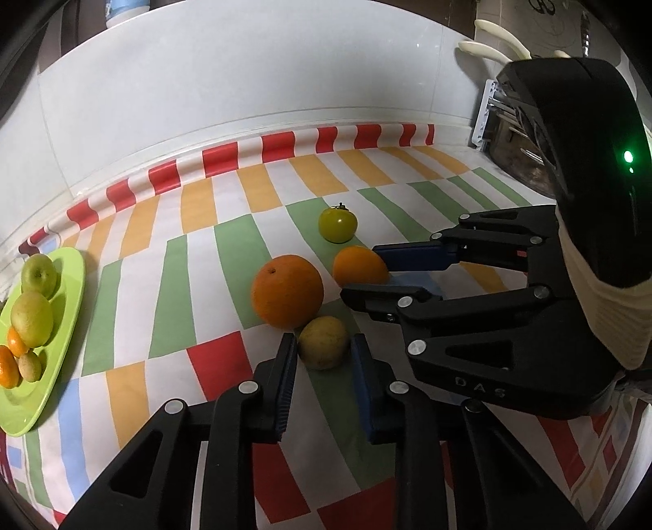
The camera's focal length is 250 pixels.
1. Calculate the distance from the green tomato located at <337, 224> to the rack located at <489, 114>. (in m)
Approx. 0.464 meters.
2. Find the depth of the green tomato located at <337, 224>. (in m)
Approx. 0.183 meters.
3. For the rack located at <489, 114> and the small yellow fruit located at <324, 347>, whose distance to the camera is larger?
The rack.
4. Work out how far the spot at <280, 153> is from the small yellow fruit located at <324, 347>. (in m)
Approx. 0.269 meters.
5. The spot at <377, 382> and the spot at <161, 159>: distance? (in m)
Approx. 0.323 meters.
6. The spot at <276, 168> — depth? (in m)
Approx. 0.283 meters.
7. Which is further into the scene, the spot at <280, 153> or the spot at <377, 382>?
The spot at <280, 153>.
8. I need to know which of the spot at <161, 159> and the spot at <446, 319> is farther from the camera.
The spot at <161, 159>.
